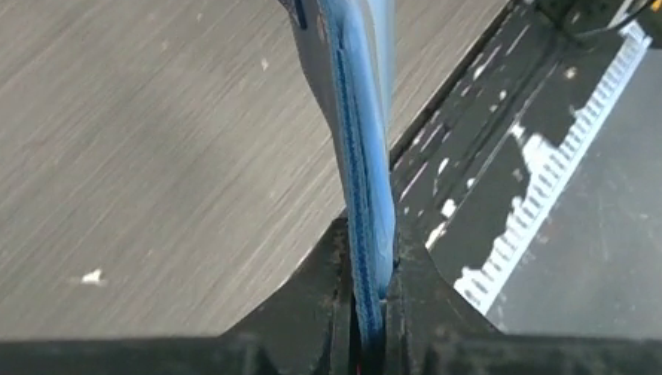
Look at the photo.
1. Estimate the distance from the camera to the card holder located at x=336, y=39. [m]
The distance between the lens and the card holder located at x=336, y=39 is 0.121 m.
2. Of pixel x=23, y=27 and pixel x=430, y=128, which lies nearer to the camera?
Checking pixel x=23, y=27 against pixel x=430, y=128, the one with less depth is pixel x=23, y=27.
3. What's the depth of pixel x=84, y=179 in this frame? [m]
The camera is separated from pixel x=84, y=179 by 0.431 m.
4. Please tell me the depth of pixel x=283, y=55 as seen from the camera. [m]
In camera coordinates, pixel x=283, y=55 has a depth of 0.486 m.
